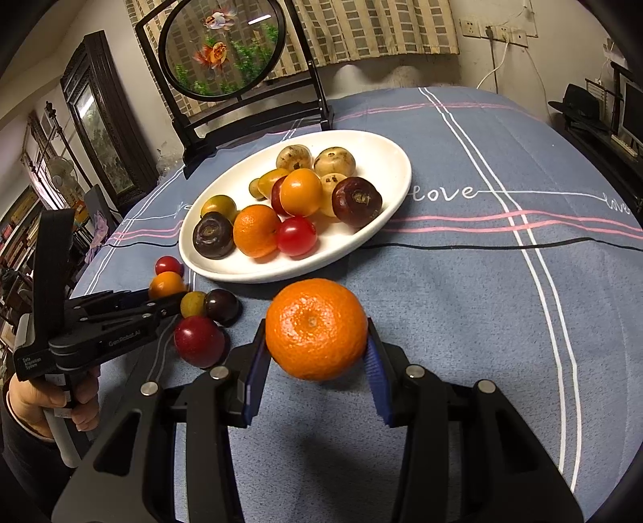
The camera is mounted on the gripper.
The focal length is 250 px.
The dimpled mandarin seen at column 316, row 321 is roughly 4.3 cm across.
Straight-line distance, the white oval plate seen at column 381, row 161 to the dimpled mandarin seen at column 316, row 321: 21.3 cm.
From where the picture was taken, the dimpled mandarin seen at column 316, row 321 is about 9.6 cm away.
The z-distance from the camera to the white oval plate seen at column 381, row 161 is 24.7 cm.
